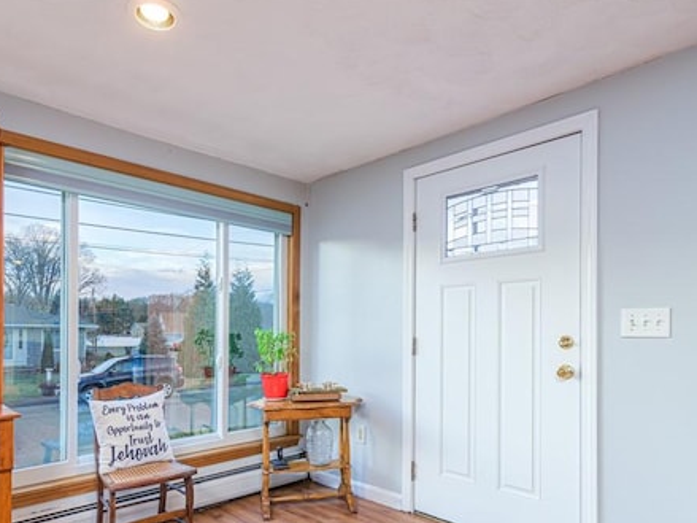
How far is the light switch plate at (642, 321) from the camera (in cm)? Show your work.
Opposite edges: (620, 322), (671, 322)
True size: about 21.7 cm
Apparent size = 671 - 620 = 51 px
Focal length: about 470 px
Distance from the camera = focal length * true size / apparent size = 470 * 21.7 / 51 = 200.0 cm
